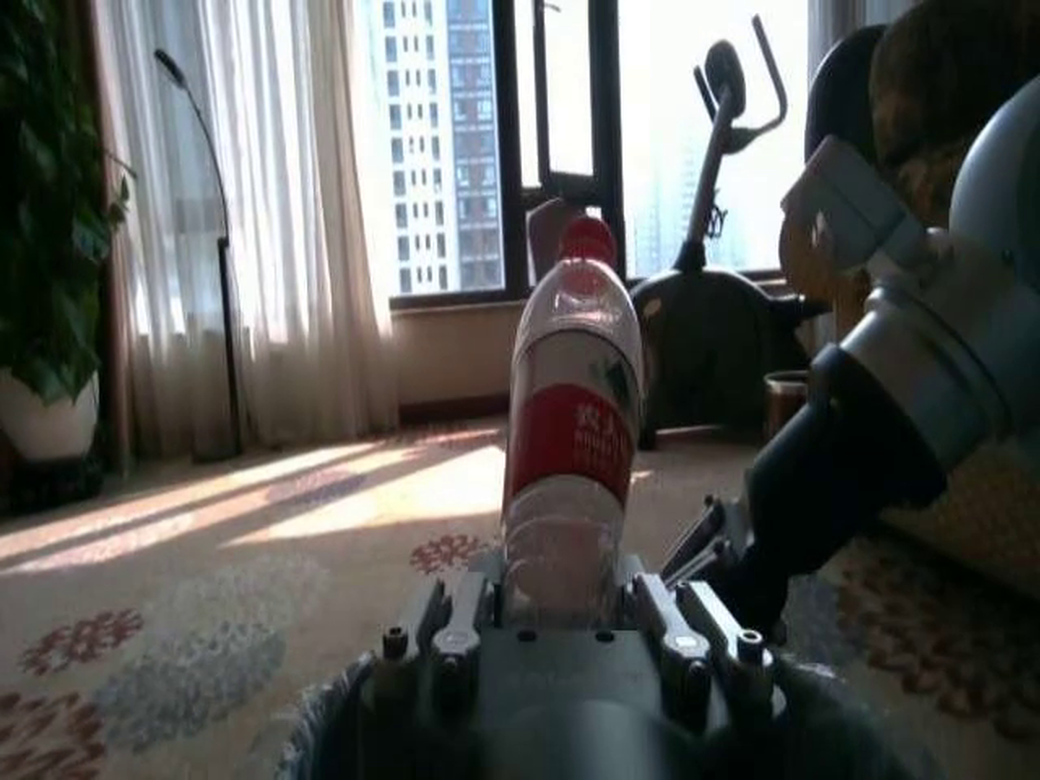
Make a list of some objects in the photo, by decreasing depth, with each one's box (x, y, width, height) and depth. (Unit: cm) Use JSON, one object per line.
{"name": "white curtain", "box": [96, 0, 300, 455], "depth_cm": 260.9}
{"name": "black floor lamp", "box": [154, 49, 88, 408], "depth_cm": 252.4}
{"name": "green potted plant", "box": [0, 0, 128, 462], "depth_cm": 192.5}
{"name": "brown sofa", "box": [782, 0, 258, 598], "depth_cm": 109.2}

